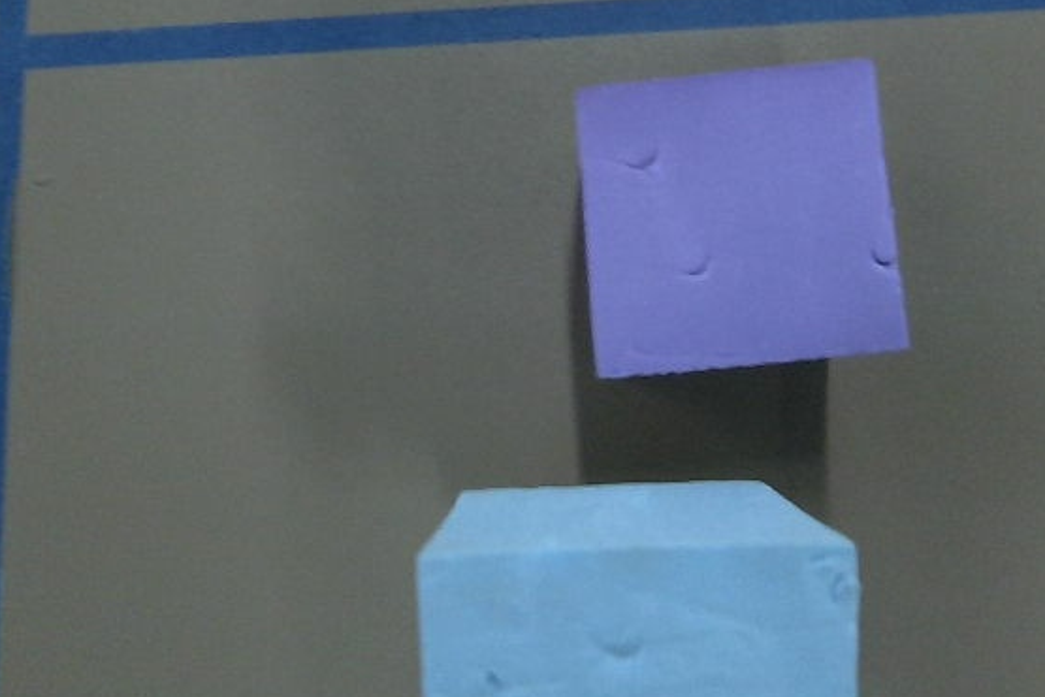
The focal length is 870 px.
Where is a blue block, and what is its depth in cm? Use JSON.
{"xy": [669, 594], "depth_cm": 14.6}
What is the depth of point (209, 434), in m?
0.235
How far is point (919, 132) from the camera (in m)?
0.234
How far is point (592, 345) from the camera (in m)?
0.232
